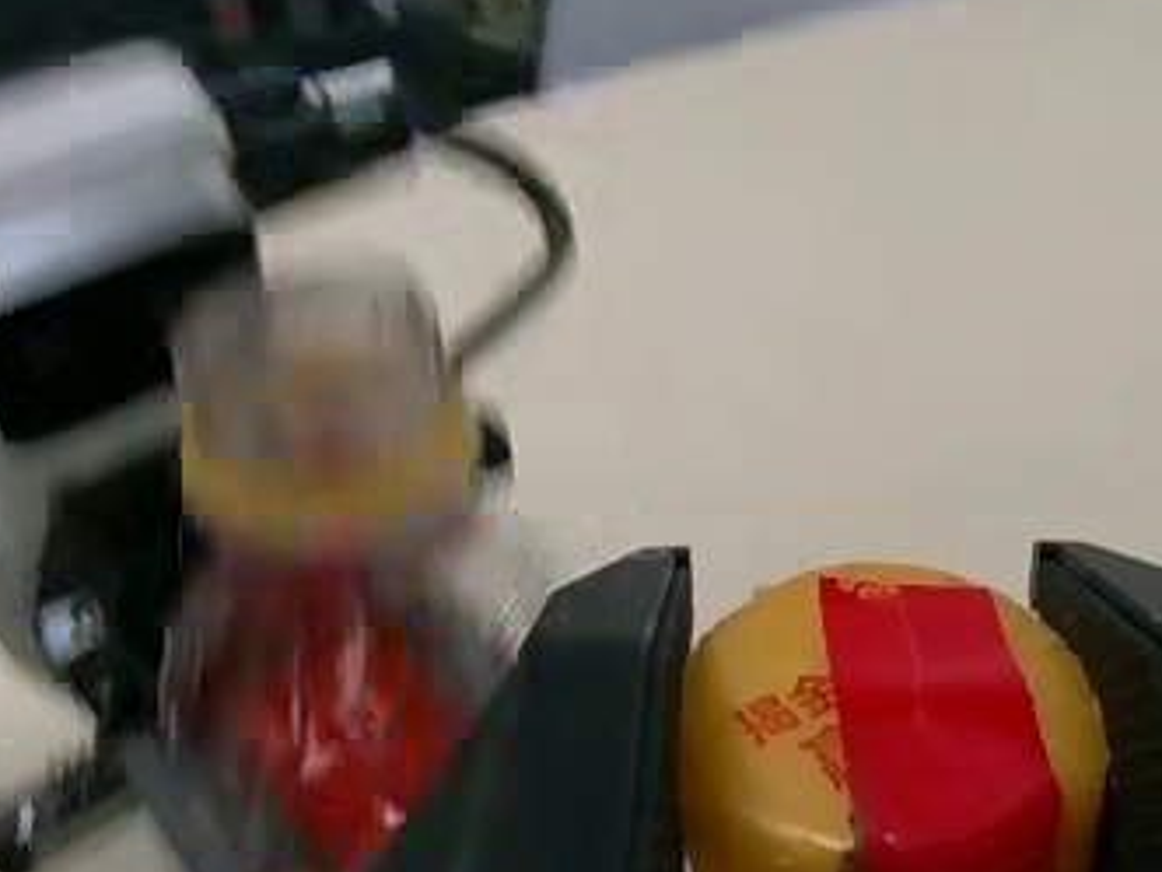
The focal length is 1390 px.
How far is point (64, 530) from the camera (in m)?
0.204
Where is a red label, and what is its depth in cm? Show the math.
Position in the image: (957, 789)
Endpoints: (857, 812), (1059, 794)
Apparent span = sqrt((1059 - 857)^2 + (812 - 794)^2) = 203 px
True span: about 1.1 cm
Distance = focal length * true span / apparent span = 1390 * 1.1 / 203 = 7.5 cm
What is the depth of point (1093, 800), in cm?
7.9
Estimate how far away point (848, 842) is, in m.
0.074
